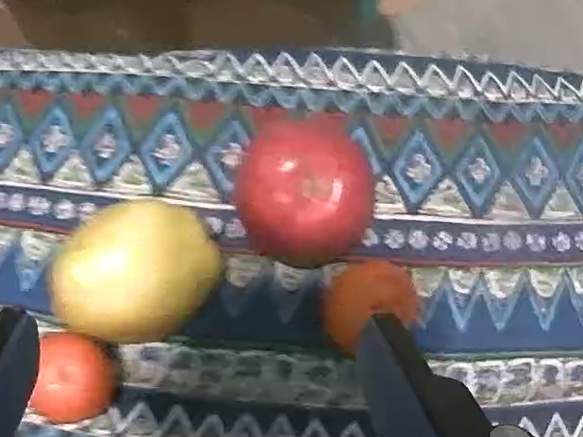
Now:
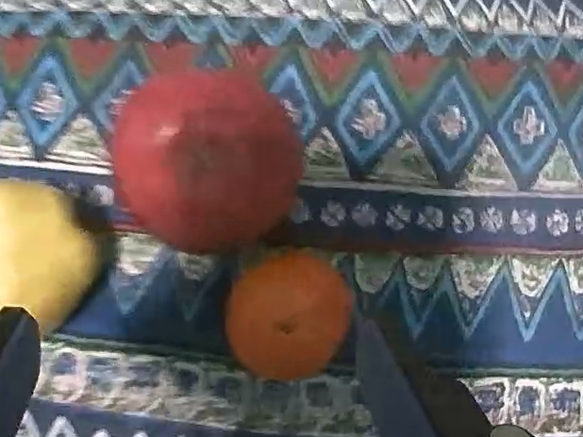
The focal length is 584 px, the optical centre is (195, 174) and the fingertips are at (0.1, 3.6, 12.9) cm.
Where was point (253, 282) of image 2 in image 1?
[341, 289]
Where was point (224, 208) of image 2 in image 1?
[324, 232]
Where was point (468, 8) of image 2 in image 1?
[488, 84]
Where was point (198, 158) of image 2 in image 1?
[308, 193]
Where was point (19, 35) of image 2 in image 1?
[144, 94]
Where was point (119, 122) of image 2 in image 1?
[231, 167]
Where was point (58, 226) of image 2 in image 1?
[199, 242]
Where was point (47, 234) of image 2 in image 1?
[190, 247]
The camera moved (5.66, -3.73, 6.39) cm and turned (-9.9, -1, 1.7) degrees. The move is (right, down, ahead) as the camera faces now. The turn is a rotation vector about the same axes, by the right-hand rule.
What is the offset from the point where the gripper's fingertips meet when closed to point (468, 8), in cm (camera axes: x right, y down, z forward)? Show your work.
Match in image 1: (488, 84)
Lens distortion: too large to triangulate
Estimated depth ≈ 23.4 cm
Right of the camera ≈ 12.3 cm
Down from the camera ≈ -7.5 cm
From the fingertips = (right, down, depth) - fingertips = (12.3, -7.5, 23.4) - (0.1, 3.6, 12.9) = (12.2, -11.1, 10.5) cm
Between the fingers? no
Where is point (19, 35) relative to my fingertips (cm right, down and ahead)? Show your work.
Match in image 1: (144, 94)
Lens distortion: too large to triangulate
Estimated depth ≈ 26.0 cm
Right of the camera ≈ -8.3 cm
Down from the camera ≈ -6.5 cm
From the fingertips = (right, down, depth) - fingertips = (-8.3, -6.5, 26.0) - (0.1, 3.6, 12.9) = (-8.4, -10.1, 13.1) cm
Between the fingers? no
